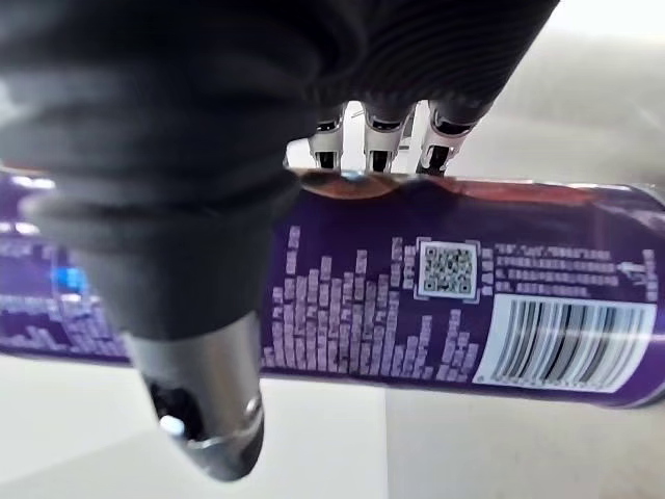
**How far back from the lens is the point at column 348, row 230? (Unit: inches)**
~4 inches

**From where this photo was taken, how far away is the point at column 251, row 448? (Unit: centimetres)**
~8 centimetres

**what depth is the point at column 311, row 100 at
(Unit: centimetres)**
~7 centimetres

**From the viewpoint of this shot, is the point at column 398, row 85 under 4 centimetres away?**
no

